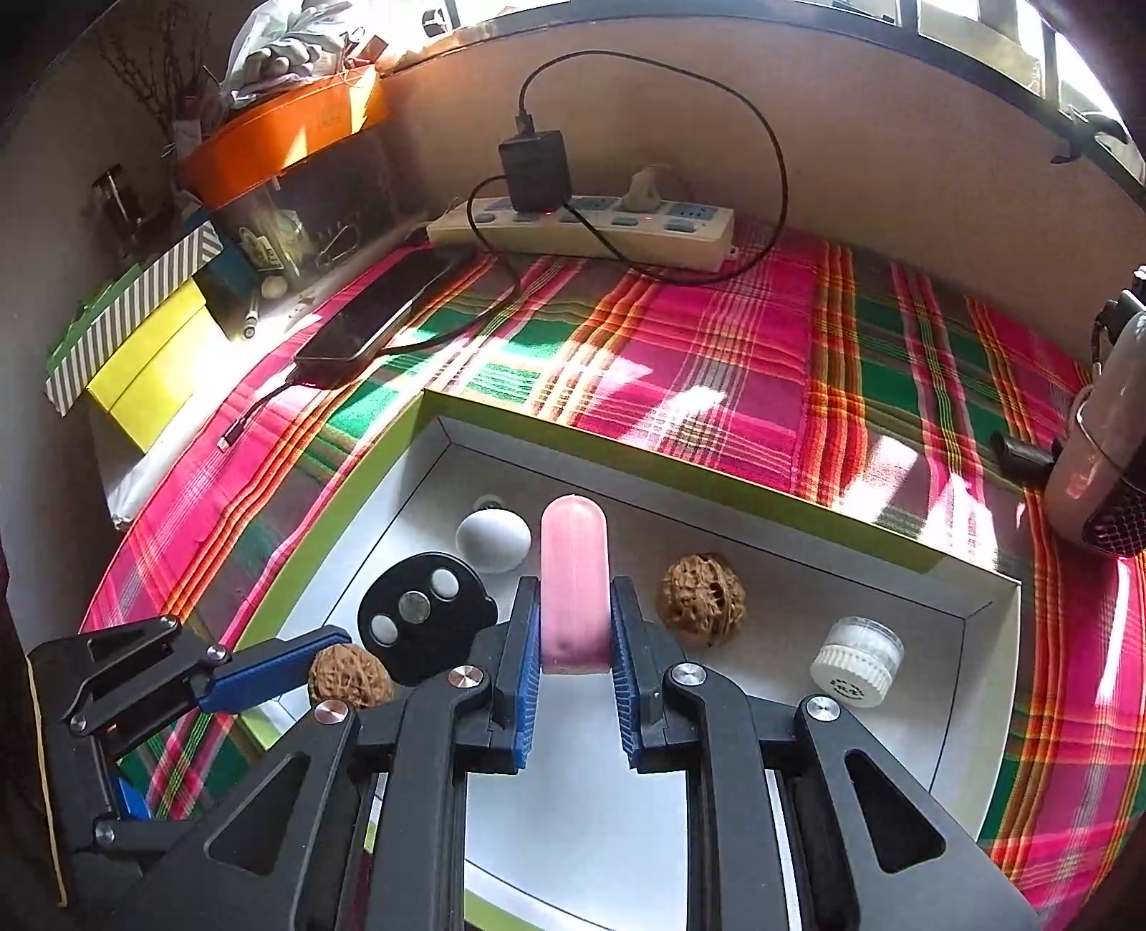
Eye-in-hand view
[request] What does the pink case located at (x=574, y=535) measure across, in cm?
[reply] Somewhere near 1.7 centimetres.
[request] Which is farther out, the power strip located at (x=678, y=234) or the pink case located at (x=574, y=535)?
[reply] I think the power strip.
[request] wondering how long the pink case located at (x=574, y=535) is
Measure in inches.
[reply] I make the pink case located at (x=574, y=535) about 1.9 inches.
